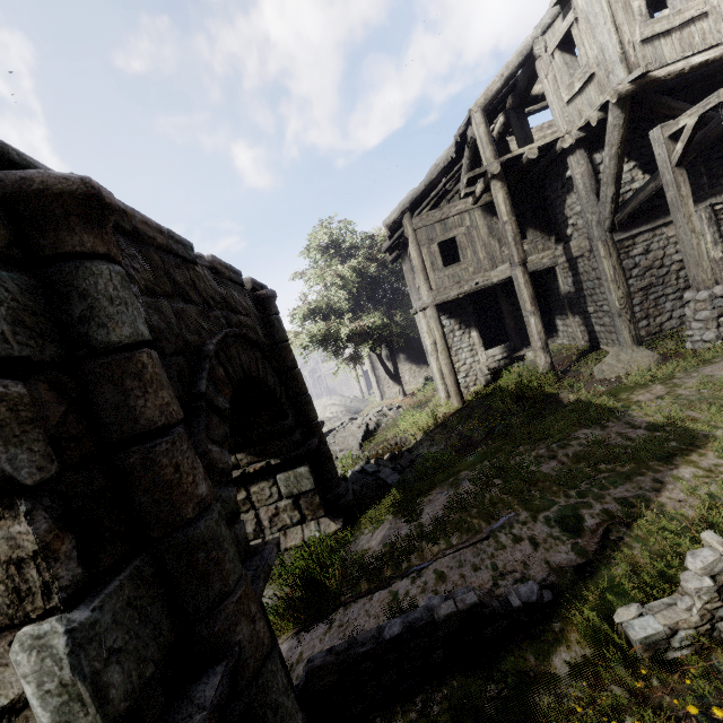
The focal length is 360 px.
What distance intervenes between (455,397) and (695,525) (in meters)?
9.67

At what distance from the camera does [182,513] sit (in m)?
2.47

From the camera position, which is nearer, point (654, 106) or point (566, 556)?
point (566, 556)

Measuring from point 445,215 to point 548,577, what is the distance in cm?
1175

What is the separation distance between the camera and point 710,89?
923cm

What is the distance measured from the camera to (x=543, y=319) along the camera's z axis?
48.9 feet

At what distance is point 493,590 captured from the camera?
403cm

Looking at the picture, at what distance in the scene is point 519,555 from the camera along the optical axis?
4340 millimetres

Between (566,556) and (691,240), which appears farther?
(691,240)

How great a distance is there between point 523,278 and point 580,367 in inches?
120

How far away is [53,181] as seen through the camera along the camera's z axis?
229 cm

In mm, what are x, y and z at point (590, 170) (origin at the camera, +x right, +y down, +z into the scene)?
(6214, -5202, 9820)

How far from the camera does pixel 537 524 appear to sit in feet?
15.4

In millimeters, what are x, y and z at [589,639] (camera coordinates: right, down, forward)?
(1971, 2412, 3131)

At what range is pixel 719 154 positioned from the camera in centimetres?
951

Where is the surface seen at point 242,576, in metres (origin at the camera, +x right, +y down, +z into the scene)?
(-0.95, 1.71, 2.87)

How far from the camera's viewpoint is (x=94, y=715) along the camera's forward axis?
1742 millimetres

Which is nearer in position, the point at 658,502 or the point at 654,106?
the point at 658,502

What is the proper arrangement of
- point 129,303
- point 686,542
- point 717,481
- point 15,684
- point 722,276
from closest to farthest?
1. point 15,684
2. point 129,303
3. point 686,542
4. point 717,481
5. point 722,276

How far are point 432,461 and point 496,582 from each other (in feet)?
15.3

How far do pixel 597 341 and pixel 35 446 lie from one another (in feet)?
44.9

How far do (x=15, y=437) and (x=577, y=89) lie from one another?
12.4 metres

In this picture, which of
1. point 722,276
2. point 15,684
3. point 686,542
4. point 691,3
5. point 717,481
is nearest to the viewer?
point 15,684
